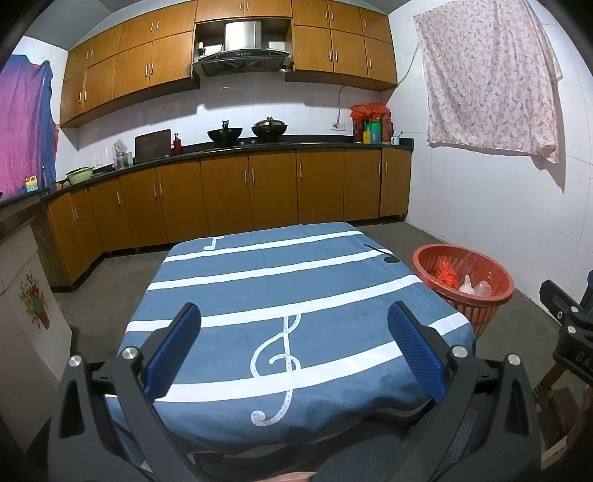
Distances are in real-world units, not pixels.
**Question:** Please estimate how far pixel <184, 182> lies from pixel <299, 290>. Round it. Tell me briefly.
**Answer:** Best guess: 159 cm.

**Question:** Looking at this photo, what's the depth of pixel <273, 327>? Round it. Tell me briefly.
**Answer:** 32 cm or so.

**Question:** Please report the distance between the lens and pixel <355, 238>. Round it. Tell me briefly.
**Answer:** Maybe 61 cm.

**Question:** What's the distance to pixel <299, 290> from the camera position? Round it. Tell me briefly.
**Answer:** Approximately 41 cm.

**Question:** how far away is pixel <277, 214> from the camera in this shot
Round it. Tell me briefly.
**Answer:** Around 189 cm.

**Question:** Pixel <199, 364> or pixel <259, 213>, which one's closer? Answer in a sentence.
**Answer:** It looks like pixel <199, 364> is nearer.

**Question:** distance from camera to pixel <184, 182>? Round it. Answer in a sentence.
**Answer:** I'd estimate 160 cm.

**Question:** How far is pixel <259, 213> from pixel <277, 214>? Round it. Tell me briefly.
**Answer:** roughly 14 cm

